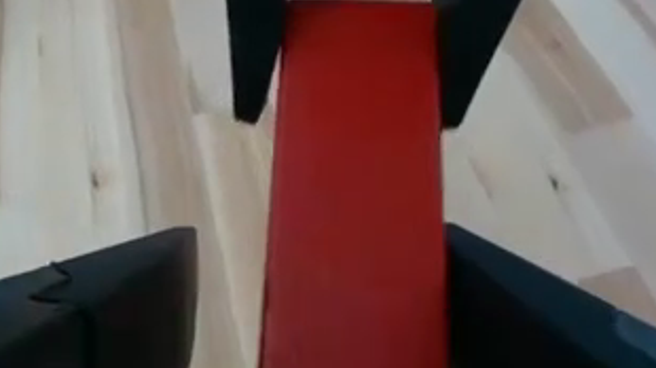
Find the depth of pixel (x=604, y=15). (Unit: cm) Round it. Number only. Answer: 41
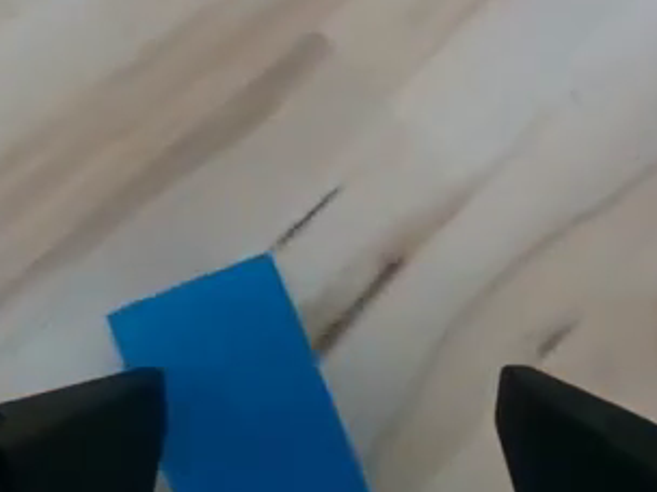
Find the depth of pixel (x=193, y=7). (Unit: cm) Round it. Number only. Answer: 15
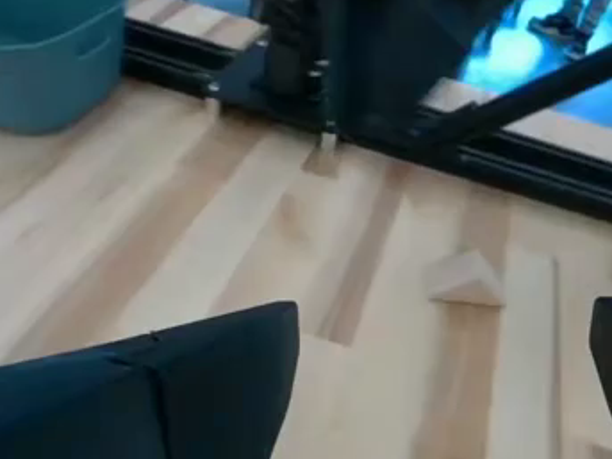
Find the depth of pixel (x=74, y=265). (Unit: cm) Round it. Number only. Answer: 38
